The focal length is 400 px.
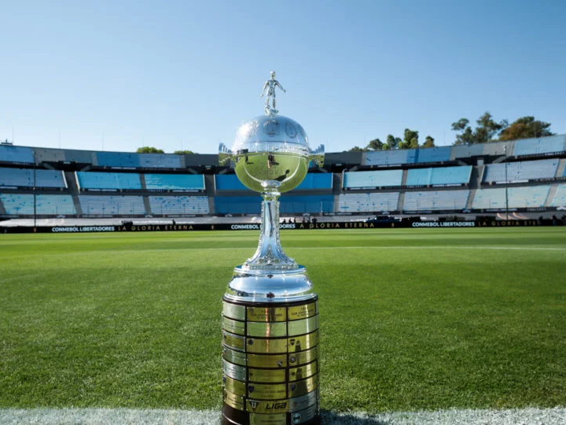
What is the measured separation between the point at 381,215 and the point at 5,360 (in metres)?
47.4

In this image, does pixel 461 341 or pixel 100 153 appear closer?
pixel 461 341

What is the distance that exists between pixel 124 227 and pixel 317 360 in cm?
3508

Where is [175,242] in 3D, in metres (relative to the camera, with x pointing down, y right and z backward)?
(1.30, -4.77, -17.57)

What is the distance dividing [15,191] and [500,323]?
52.5 metres

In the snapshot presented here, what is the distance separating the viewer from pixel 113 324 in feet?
12.8

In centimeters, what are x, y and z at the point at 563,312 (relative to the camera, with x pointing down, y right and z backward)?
(106, 295, -433)

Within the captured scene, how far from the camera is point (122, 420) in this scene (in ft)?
7.01

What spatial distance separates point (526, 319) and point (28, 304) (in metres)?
5.58

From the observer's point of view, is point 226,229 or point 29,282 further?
point 226,229

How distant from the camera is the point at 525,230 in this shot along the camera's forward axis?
23940 mm

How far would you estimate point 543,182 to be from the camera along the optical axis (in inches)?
1812

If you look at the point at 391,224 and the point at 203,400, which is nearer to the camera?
the point at 203,400

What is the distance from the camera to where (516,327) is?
381cm

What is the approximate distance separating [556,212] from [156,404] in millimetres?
48174

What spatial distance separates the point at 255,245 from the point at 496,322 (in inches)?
455

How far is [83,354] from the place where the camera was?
10.1 ft

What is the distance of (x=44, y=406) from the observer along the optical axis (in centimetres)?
227

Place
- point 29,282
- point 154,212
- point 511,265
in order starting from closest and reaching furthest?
point 29,282 < point 511,265 < point 154,212

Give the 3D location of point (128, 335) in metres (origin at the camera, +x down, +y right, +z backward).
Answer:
(1.11, -1.40, -3.56)

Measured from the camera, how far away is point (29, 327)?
12.5ft

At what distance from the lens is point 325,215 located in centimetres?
5002

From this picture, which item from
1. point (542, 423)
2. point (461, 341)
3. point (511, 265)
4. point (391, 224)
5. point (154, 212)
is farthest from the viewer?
point (154, 212)
